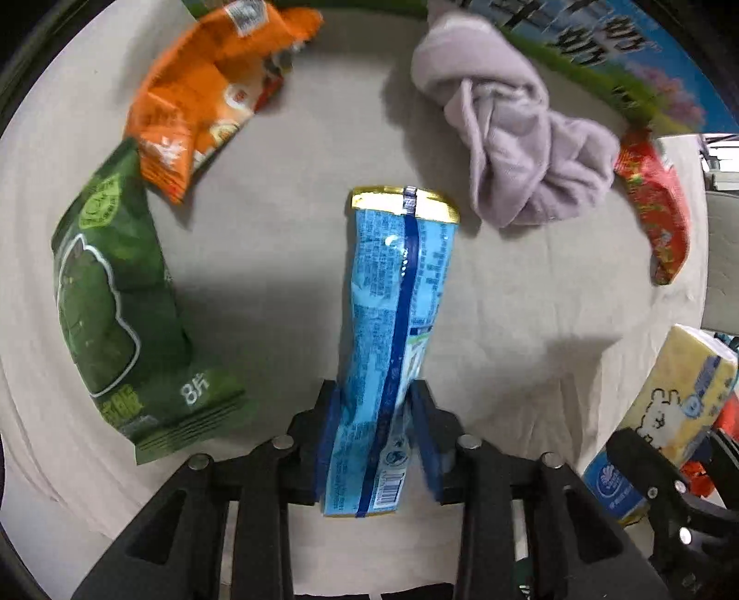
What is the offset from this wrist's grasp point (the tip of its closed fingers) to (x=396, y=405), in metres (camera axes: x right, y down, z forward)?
(0.010, 0.001, -0.027)

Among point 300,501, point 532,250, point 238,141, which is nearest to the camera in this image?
point 300,501

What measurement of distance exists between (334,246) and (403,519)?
0.149 metres

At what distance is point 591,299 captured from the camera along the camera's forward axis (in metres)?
0.120

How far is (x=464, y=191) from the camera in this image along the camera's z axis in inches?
4.02

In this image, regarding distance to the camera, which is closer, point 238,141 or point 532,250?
point 238,141

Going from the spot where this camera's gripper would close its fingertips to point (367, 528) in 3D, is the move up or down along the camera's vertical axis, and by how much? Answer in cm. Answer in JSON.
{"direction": "down", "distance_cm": 9.0}

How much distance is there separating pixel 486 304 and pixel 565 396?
3.15 inches

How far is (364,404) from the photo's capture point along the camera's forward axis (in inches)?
4.05

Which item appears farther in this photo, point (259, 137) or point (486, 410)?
point (486, 410)

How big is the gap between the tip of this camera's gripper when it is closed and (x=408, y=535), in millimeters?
106

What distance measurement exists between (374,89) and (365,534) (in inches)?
8.84

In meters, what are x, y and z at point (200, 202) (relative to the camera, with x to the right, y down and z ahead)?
(-0.066, -0.042, 0.089)

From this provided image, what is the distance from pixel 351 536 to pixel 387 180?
18.5 cm

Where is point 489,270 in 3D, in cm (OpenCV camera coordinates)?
(4.9, -1.8, 11.0)

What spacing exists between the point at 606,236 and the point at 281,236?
16.5 cm

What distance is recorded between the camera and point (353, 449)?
10.8cm

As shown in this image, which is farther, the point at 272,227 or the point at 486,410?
the point at 486,410

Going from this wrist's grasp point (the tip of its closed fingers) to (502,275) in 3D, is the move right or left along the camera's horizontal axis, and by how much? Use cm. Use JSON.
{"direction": "right", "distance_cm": 5.6}

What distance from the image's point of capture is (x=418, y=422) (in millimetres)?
91

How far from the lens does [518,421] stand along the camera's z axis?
128 millimetres

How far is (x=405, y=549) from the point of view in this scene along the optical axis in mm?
139

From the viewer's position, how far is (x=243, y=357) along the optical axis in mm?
105

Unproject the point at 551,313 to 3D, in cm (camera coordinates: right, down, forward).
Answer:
(8.7, 0.1, 11.9)

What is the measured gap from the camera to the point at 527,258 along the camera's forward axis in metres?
0.111

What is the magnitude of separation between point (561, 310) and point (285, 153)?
142mm

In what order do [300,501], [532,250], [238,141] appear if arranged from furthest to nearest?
[532,250] > [238,141] > [300,501]
